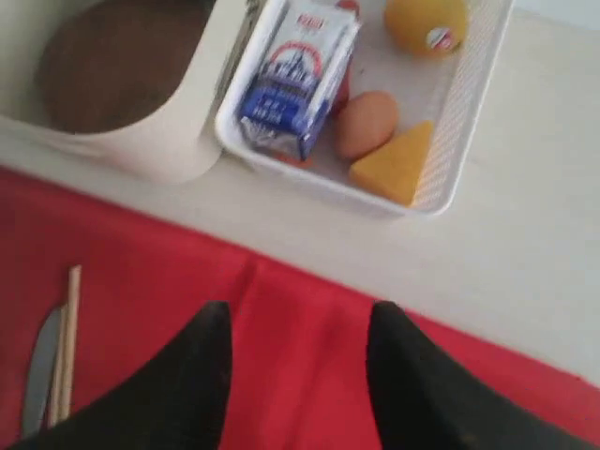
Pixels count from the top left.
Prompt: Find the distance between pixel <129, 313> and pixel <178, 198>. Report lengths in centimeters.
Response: Around 9.2 cm.

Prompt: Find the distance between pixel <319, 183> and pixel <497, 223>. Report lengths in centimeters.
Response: Around 16.2 cm.

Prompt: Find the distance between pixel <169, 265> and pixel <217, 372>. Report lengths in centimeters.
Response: Around 25.6 cm.

